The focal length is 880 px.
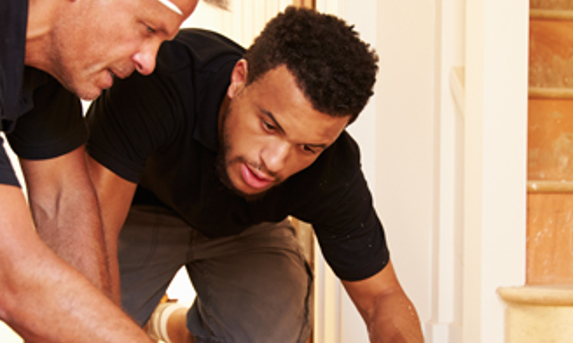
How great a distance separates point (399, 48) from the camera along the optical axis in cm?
277

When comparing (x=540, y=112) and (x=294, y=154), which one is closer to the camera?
(x=294, y=154)

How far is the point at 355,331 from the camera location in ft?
8.89

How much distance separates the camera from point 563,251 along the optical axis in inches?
101

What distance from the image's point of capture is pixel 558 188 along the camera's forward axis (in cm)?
253

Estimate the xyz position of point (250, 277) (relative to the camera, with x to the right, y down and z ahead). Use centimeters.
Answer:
(-10, 30, 245)

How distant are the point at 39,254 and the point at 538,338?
1644 mm

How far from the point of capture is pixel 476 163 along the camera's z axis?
254cm

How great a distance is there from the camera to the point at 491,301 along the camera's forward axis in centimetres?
248

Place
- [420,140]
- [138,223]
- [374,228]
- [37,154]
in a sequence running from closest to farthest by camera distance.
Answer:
[37,154] → [374,228] → [138,223] → [420,140]

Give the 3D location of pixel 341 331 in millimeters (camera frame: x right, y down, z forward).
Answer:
(173, 503, 2731)

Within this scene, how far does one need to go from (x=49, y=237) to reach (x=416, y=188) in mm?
1437

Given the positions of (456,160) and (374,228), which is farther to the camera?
(456,160)

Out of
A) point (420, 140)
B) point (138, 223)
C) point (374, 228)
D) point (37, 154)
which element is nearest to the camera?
point (37, 154)

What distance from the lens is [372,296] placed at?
192 centimetres

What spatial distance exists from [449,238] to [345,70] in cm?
127

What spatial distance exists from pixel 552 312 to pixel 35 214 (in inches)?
55.5

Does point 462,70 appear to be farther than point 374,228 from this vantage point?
Yes

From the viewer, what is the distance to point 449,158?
276cm

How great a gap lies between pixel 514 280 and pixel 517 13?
774 millimetres

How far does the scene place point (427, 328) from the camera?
273 cm

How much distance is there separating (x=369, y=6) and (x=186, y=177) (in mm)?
1025

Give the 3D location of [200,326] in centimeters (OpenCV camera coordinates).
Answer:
(-25, 45, 254)
